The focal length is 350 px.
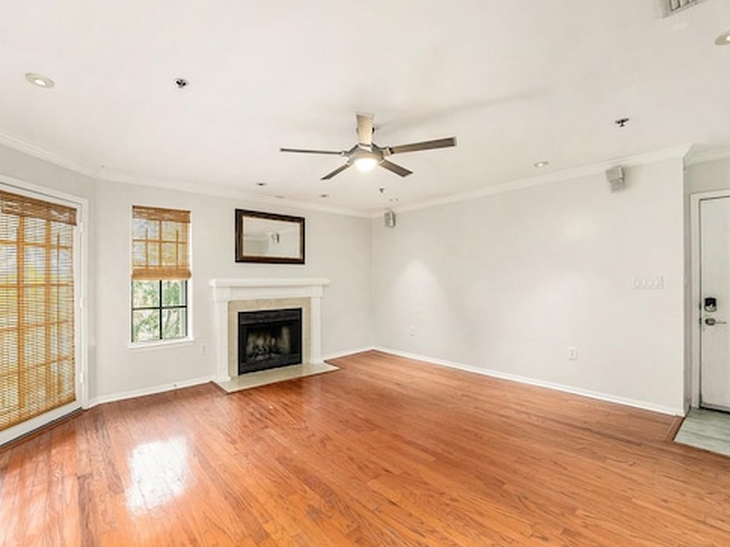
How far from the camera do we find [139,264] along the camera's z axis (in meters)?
3.70

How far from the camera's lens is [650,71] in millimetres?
2266

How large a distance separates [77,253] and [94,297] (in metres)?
0.50

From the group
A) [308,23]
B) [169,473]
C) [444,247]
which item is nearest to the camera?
[308,23]

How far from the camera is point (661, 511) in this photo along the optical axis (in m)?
2.18

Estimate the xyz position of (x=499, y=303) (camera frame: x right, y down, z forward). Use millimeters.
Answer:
(1718, 414, 4791)

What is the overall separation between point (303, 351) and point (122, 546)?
3643 millimetres

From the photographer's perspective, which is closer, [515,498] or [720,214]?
[515,498]

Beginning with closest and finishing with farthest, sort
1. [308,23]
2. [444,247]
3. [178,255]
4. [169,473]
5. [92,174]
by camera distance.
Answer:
[308,23] < [169,473] < [92,174] < [178,255] < [444,247]

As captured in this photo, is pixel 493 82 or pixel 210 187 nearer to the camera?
pixel 493 82

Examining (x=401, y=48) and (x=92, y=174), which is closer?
(x=401, y=48)

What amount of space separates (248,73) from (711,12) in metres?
2.24

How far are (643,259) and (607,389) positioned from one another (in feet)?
4.62

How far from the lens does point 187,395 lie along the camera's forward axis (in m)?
3.72

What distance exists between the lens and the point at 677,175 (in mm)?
3637

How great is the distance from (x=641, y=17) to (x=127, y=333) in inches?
184

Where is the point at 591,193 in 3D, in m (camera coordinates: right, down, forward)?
(2.41, -0.86, 4.12)

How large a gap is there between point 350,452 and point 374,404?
1054mm

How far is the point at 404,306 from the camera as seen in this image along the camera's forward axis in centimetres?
587

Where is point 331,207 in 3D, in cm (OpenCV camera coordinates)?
(-62, -108, 568)

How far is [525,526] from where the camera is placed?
1967 millimetres

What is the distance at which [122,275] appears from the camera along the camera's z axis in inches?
140

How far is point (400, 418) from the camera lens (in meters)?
3.37
